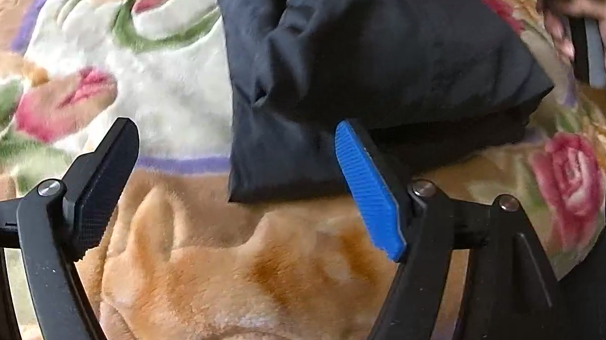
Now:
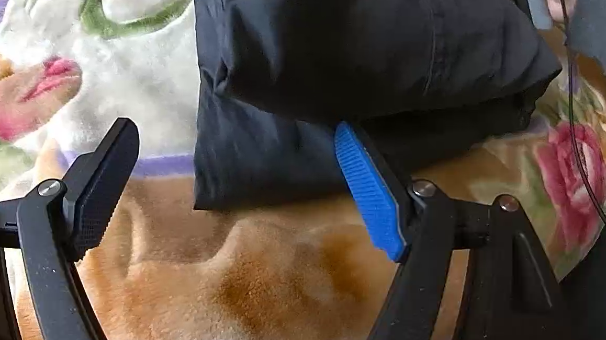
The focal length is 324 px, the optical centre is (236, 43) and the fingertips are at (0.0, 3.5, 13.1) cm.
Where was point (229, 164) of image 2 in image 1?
[260, 164]
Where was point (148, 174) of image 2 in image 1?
[185, 172]
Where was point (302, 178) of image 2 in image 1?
[322, 176]
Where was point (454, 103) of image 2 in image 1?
[452, 117]
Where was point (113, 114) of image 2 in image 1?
[148, 119]
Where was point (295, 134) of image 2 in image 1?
[317, 136]
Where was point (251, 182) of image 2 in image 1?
[279, 179]
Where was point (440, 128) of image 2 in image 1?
[442, 134]
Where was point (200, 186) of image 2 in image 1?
[235, 182]
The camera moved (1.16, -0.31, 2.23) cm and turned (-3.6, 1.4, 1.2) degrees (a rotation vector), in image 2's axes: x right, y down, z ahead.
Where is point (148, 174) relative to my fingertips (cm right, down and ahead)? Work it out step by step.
Match in image 1: (185, 172)
Lens distortion: too large to triangulate
Estimated depth ≈ 13.3 cm
Right of the camera ≈ -3.9 cm
Down from the camera ≈ 5.9 cm
From the fingertips = (right, down, depth) − fingertips = (-3.9, 5.9, 13.3) − (0.0, 3.5, 13.1) = (-3.9, 2.4, 0.2) cm
Between the fingers? no
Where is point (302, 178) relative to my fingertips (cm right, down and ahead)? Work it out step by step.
Match in image 1: (322, 176)
Lens distortion: too large to triangulate
Estimated depth ≈ 12.1 cm
Right of the camera ≈ 2.7 cm
Down from the camera ≈ 5.5 cm
From the fingertips = (right, down, depth) − fingertips = (2.7, 5.5, 12.1) − (0.0, 3.5, 13.1) = (2.7, 2.0, -1.0) cm
Between the fingers? maybe
